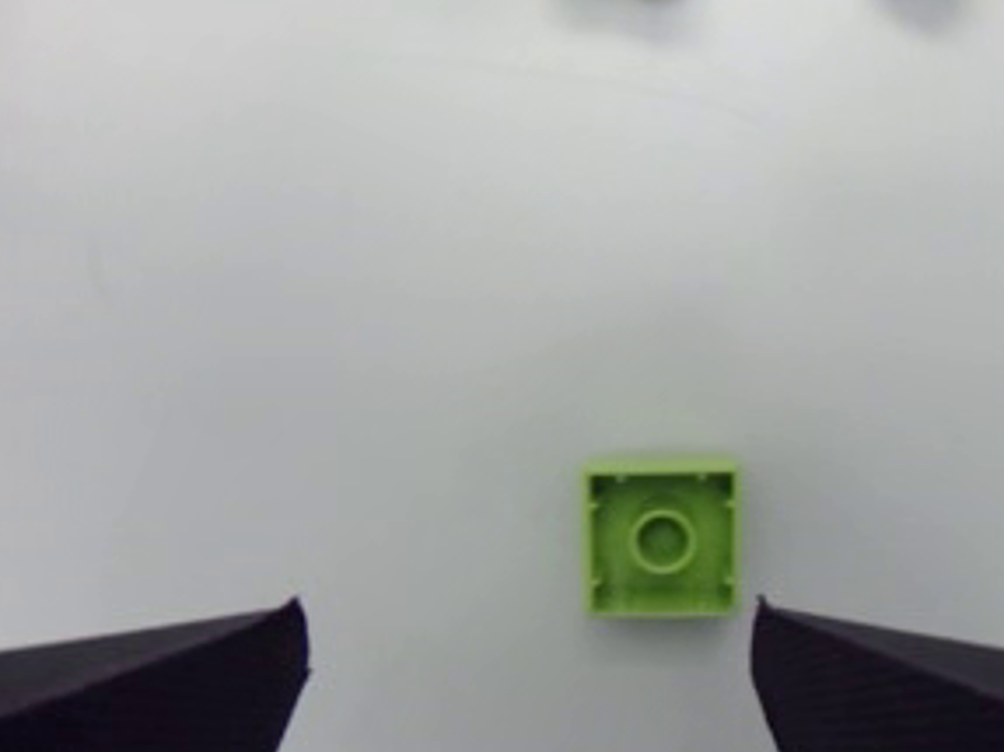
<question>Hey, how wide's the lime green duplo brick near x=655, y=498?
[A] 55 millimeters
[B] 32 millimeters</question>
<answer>B</answer>
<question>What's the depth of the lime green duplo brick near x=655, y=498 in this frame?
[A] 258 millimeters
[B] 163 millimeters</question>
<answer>B</answer>
